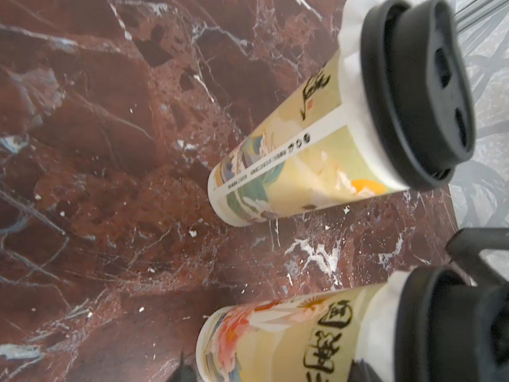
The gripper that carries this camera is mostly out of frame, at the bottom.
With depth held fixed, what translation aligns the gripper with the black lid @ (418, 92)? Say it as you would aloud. right two inches, up three inches
